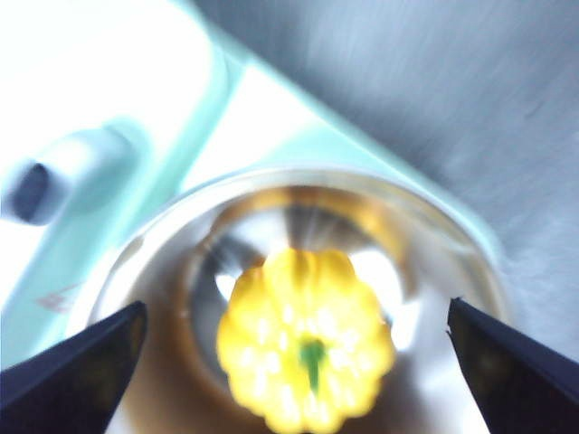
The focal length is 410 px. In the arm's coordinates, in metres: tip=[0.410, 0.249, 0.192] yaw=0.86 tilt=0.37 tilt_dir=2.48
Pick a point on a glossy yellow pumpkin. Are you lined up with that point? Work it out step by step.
Glossy yellow pumpkin: pixel (307, 339)
Going straight down, the gripper lands at: (300, 284)
Error right in the image: about 0.003 m
Error up in the image: about -0.021 m
Image right, in the arm's axes = (cos(yaw), sin(yaw)) = (cos(0.86), sin(0.86)) = (0.652, 0.758)
Image up, in the arm's axes = (-sin(yaw), cos(yaw)) = (-0.758, 0.652)
Move = error right * image right + error up * image up = 0.003 * (0.652, 0.758) + (-0.021) * (-0.758, 0.652) = (0.018, -0.011) m
Target = tip + move = (0.410, 0.249) + (0.018, -0.011) = (0.428, 0.238) m
Length of the move = sqrt(0.018^2 + (-0.011)^2) = 0.021 m
Lined up (within 0.02 m)? 0.021 >= 0.02, so no
